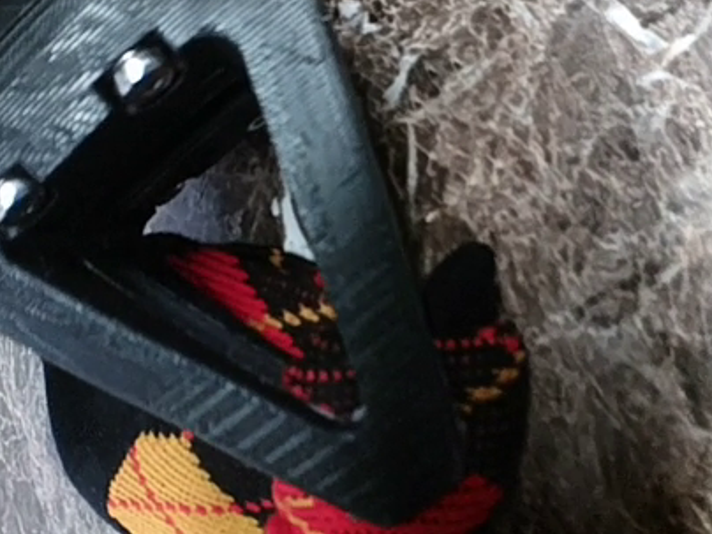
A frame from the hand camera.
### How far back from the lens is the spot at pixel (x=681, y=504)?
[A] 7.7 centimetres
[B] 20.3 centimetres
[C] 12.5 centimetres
A

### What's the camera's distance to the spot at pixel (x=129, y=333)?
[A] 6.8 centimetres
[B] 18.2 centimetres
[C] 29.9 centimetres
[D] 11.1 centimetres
A

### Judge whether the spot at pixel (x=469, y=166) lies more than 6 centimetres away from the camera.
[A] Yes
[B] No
A

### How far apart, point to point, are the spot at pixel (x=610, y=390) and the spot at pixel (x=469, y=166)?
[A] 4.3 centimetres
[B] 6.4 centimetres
A

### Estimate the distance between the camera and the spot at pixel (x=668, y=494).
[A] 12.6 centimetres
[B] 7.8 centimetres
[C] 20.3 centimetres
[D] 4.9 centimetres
B

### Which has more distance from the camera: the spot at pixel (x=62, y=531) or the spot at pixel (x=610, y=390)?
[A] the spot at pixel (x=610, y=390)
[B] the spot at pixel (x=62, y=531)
B

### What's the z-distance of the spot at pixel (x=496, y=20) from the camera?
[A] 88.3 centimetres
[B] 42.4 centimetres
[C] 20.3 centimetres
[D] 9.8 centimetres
D

